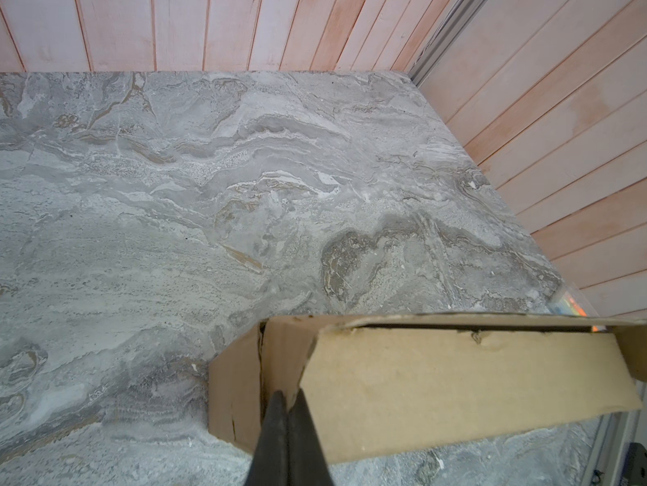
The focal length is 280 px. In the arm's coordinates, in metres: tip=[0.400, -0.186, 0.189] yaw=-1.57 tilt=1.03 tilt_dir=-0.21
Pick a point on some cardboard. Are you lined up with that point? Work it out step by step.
Cardboard: at (408, 382)
Spot straight below the gripper: (251, 411)
Error right in the picture ~ 0.066 m
Error up in the picture ~ 0.011 m
Picture right, in the arm's axes = (cos(yaw), sin(yaw)) = (cos(-1.57), sin(-1.57)) = (0.001, -1.000)
Picture up, in the arm's axes = (-sin(yaw), cos(yaw)) = (1.000, 0.001)
Move = error right * picture right + error up * picture up = 0.066 * (0.001, -1.000) + 0.011 * (1.000, 0.001) = (0.011, -0.066) m
New position = tip + move = (0.400, -0.186) + (0.011, -0.066) = (0.411, -0.252) m
Length of the move = sqrt(0.011**2 + (-0.066)**2) = 0.067 m
Lined up (within 0.02 m)? 0.067 >= 0.02, so no
